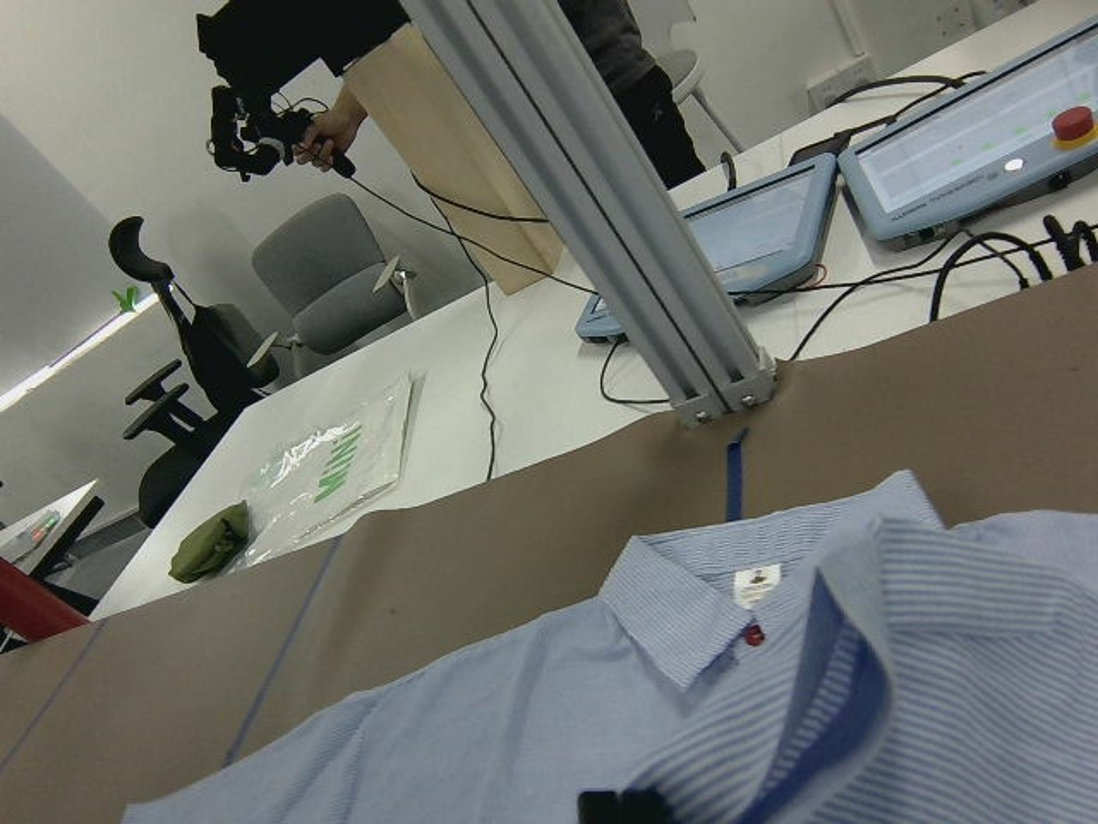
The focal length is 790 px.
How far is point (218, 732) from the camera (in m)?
0.612
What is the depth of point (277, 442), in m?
1.379
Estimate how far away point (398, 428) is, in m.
1.113
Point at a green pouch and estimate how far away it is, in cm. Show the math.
Pixel: (215, 541)
Edges: (177, 579), (246, 510)
Span in pixels = √((246 − 177)² + (579 − 510)²) = 98 px
Real span ≈ 13.3 cm
Distance from the camera = focal length × real span / span in pixels = 790 × 13.3 / 98 = 107.2 cm
